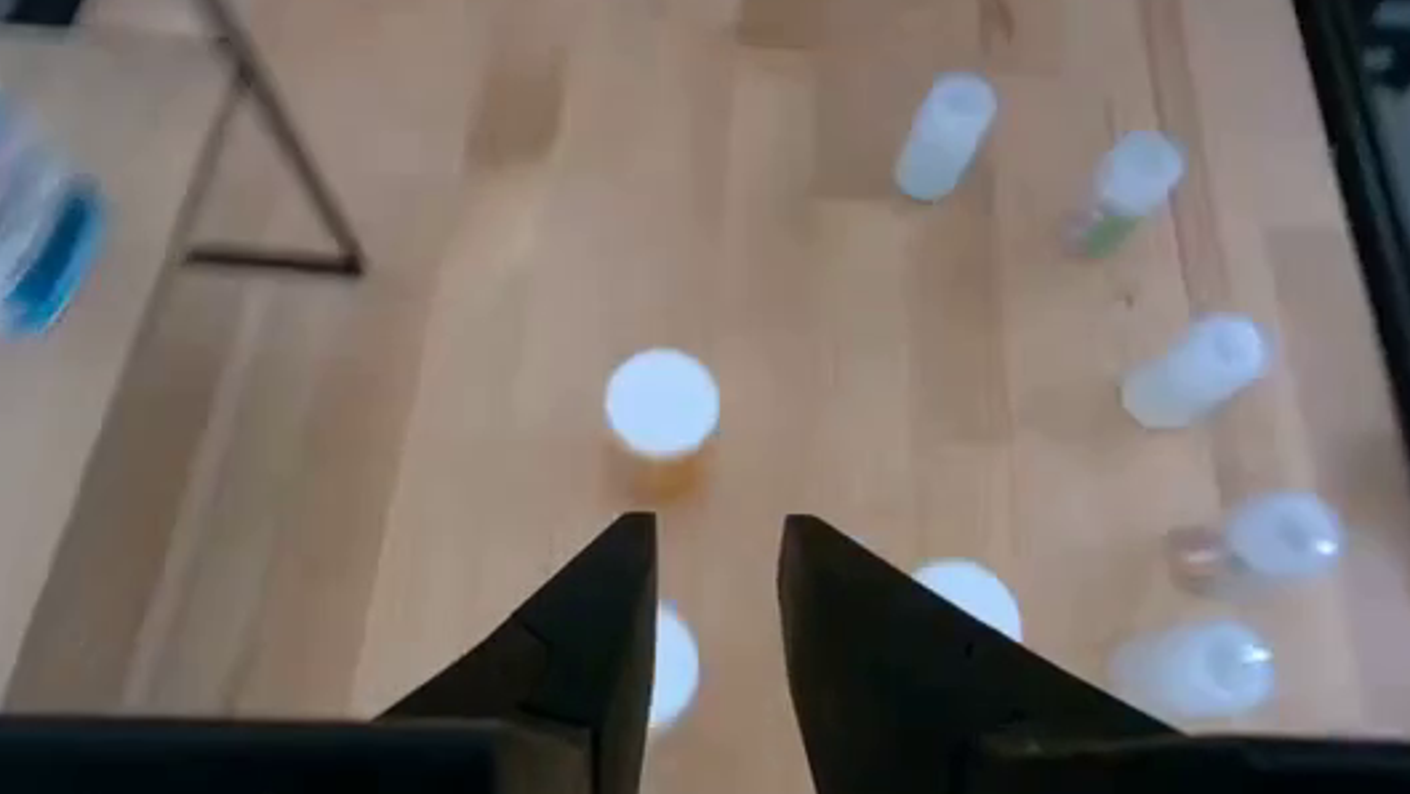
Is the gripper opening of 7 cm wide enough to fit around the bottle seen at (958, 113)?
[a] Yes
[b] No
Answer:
[a]
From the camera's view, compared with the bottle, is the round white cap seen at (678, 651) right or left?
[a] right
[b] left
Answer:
[b]
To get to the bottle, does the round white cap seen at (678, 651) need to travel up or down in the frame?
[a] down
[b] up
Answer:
[b]
